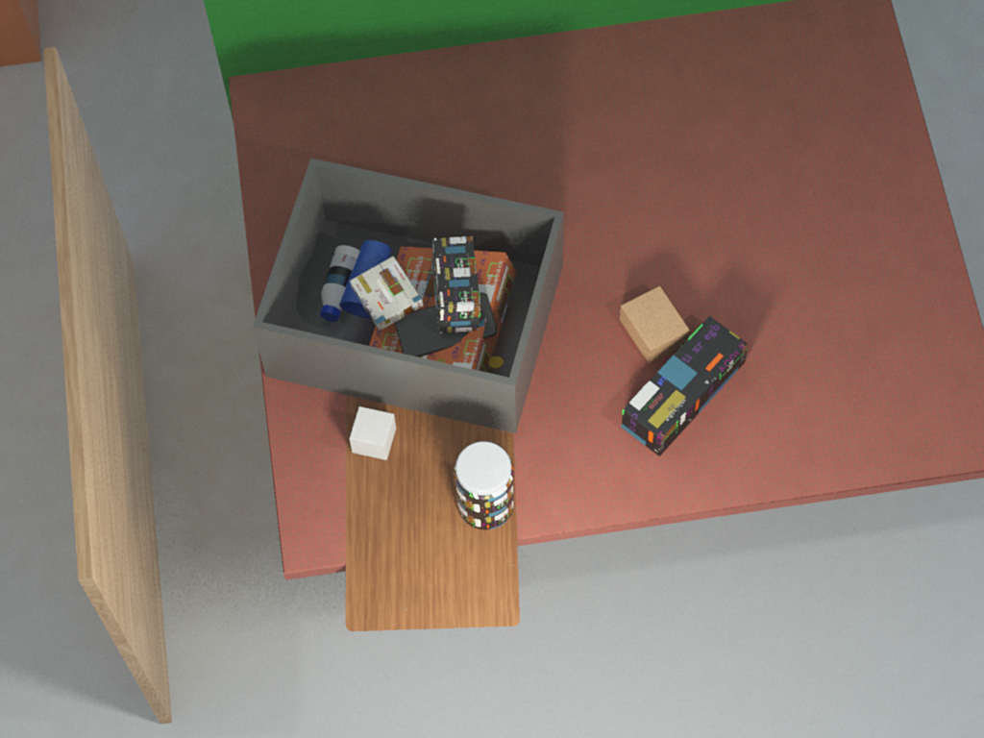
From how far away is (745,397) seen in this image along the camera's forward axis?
3243mm

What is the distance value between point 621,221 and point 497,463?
542 millimetres

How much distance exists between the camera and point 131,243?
4.077m

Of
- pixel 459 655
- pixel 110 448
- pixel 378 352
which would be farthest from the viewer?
pixel 459 655

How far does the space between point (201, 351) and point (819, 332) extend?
125.7cm

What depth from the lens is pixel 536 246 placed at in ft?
10.798

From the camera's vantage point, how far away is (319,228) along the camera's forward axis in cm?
336.2

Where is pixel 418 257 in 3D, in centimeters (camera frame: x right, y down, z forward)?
(-11.4, -17.4, 328.4)

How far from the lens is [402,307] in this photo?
317.5 centimetres

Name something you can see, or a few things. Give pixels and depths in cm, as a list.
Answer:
- bottle (337,282): 328.9 cm

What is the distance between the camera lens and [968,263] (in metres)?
4.017

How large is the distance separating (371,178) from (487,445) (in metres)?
0.474

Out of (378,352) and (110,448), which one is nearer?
(378,352)

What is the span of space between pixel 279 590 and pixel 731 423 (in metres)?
0.968

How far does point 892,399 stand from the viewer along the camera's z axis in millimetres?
3236

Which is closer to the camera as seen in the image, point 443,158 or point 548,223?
point 548,223

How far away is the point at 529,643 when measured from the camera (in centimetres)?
370.7

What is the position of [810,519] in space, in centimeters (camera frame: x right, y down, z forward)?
(57.2, 27.0, 379.7)
